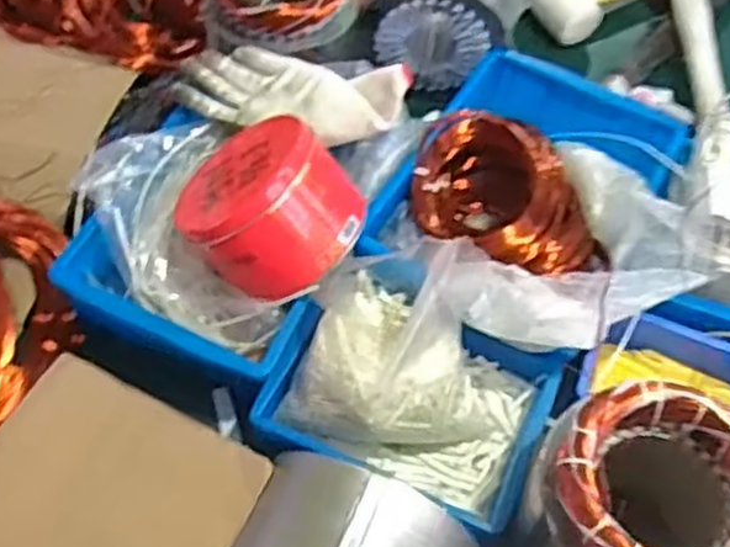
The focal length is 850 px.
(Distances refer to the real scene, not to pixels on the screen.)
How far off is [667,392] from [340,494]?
219mm

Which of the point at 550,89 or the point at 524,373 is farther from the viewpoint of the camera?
the point at 550,89

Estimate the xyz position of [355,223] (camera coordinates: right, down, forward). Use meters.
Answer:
(-0.007, -0.040, 0.676)

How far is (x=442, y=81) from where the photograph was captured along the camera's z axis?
2.939ft

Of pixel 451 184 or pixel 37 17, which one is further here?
pixel 37 17

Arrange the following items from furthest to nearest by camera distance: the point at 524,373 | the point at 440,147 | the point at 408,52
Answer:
the point at 408,52, the point at 440,147, the point at 524,373

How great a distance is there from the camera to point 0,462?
612 mm

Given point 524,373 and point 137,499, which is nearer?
point 137,499

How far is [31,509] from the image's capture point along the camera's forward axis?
1.944ft

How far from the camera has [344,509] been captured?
1.708ft

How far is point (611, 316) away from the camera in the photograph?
2.067ft

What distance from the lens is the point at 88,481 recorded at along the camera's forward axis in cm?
60.3

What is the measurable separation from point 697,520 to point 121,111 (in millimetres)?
624

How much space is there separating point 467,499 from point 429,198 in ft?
0.803

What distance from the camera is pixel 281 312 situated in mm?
673

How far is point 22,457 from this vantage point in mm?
611

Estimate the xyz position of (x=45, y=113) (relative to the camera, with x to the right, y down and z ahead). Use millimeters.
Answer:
(-305, -152, 799)

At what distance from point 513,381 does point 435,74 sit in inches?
14.20

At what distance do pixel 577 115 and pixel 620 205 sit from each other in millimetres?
173

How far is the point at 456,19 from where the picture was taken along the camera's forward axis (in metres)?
0.825

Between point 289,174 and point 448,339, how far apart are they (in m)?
0.171

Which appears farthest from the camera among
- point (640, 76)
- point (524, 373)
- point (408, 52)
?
point (640, 76)

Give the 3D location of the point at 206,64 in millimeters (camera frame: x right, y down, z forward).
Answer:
(-146, -193, 777)
